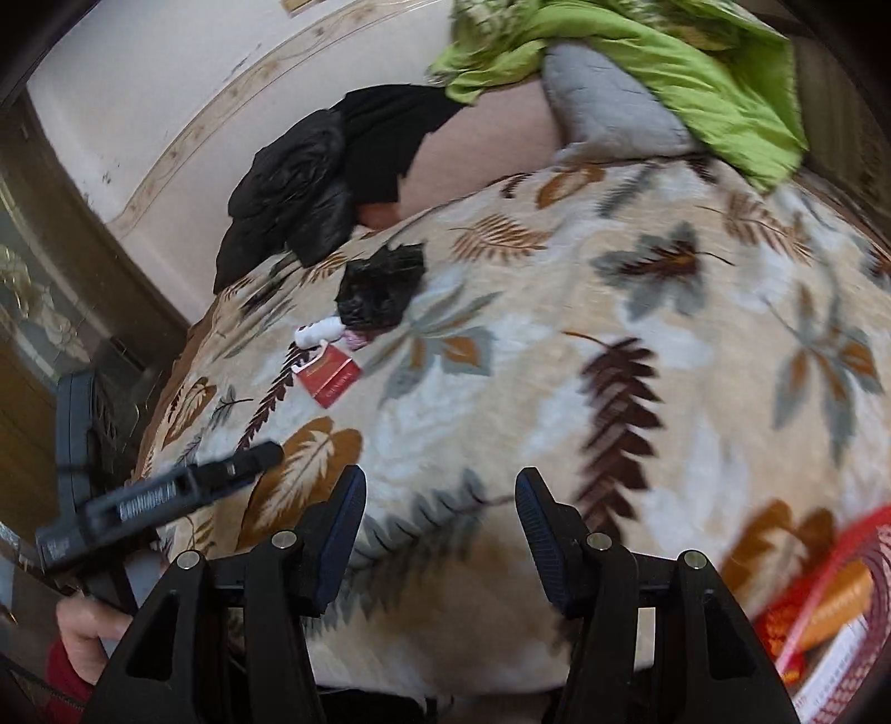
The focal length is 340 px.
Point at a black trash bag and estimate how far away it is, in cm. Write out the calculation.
Location: (376, 292)
Endpoints: (338, 289), (417, 286)
Apparent size = √((417 − 338)² + (289 − 286)²) = 79 px
Actual size ≈ 8.7 cm
Distance = focal length × actual size / apparent size = 340 × 8.7 / 79 = 37.4 cm
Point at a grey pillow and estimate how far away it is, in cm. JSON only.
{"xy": [607, 114], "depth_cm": 37.1}
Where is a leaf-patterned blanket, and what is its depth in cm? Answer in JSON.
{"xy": [660, 335], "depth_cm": 21.8}
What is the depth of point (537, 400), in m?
0.236
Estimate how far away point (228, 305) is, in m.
0.698
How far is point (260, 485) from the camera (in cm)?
29.9
